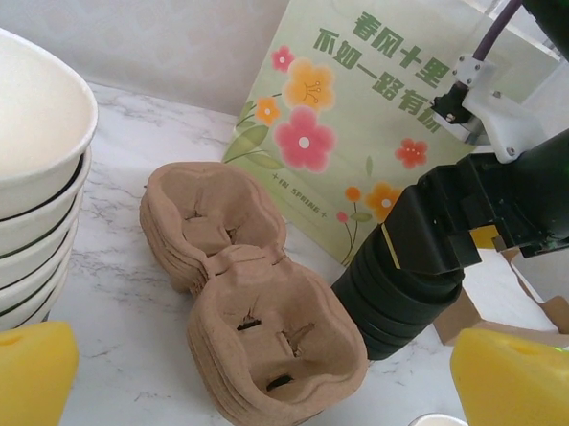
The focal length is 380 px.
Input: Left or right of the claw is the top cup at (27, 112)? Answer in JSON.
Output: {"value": "left"}
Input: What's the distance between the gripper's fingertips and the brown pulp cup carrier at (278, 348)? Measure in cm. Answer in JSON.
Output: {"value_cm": 19.3}
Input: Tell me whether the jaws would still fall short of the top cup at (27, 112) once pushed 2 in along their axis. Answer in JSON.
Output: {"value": true}
